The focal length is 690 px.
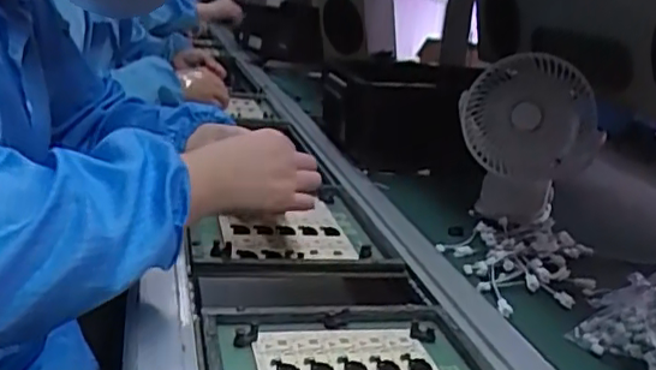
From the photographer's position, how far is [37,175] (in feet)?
1.384

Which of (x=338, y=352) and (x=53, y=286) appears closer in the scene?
(x=53, y=286)

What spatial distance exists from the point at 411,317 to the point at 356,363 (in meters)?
0.089

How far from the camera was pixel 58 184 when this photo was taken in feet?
1.368

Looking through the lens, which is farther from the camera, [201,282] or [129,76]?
[129,76]

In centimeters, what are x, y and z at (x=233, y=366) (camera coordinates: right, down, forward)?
(-6.7, 12.9, 49.2)

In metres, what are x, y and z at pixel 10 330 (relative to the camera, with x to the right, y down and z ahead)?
(-0.188, 0.086, 0.409)

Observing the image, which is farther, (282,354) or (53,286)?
(282,354)

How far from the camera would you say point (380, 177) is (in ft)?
3.134

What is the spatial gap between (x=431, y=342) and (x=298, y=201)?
0.165m

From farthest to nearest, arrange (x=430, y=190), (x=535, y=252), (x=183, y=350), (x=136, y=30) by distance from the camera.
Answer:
(x=136, y=30)
(x=430, y=190)
(x=535, y=252)
(x=183, y=350)

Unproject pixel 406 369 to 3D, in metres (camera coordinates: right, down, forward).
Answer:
(0.056, 0.131, 0.490)

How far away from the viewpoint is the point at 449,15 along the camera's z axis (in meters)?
1.297

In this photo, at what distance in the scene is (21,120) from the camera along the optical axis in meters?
0.618

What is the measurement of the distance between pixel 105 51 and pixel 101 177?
27.83 inches

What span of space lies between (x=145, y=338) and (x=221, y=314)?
0.063m

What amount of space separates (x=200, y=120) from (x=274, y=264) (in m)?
0.229

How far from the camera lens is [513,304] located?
24.06 inches

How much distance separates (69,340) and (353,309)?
0.325 m

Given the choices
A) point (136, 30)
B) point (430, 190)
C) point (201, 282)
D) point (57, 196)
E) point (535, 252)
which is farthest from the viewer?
point (136, 30)

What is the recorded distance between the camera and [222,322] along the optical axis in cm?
52.0

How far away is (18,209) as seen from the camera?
0.403 m

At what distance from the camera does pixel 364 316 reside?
558 millimetres
